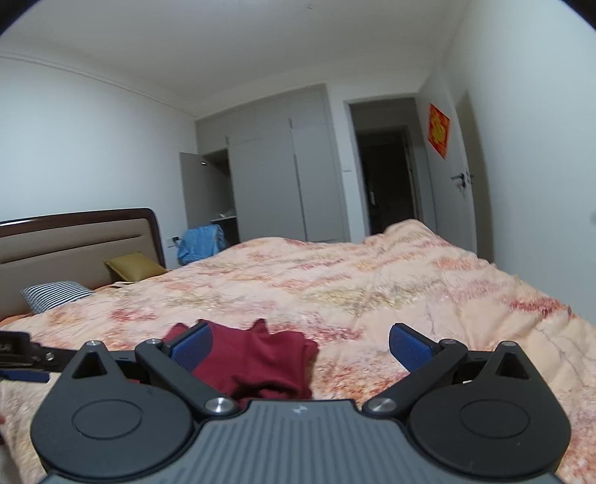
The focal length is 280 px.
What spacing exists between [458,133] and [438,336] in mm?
2128

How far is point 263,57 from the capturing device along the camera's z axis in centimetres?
240.8

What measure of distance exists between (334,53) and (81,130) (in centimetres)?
265.2

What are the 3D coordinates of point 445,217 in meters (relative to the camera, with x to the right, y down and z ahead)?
(1.447, -0.420, 2.501)

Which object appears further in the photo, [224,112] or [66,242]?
[224,112]

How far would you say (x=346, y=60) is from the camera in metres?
2.578

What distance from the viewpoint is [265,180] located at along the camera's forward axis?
122.77 inches

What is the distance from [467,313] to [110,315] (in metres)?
0.971

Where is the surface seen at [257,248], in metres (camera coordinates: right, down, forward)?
(-0.292, -0.070, 1.793)

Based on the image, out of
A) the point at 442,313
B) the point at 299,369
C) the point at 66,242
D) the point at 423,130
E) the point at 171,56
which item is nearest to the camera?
the point at 299,369

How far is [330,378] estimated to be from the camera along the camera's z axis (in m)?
0.337

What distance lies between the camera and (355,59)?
255.5 centimetres

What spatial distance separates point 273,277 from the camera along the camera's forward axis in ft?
3.485

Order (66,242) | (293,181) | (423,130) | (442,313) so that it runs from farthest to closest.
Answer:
(293,181)
(423,130)
(66,242)
(442,313)

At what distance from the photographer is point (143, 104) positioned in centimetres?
229.3

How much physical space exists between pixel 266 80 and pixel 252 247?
2390 millimetres

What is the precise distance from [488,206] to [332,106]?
1972mm

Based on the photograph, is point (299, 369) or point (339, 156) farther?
point (339, 156)

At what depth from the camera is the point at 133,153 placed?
7.385ft

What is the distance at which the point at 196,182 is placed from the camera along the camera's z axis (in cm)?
322.7

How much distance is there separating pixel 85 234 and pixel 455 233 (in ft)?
10.183

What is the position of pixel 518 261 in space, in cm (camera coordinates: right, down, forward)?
(173.4, 1.5, 171.4)

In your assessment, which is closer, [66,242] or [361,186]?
[66,242]
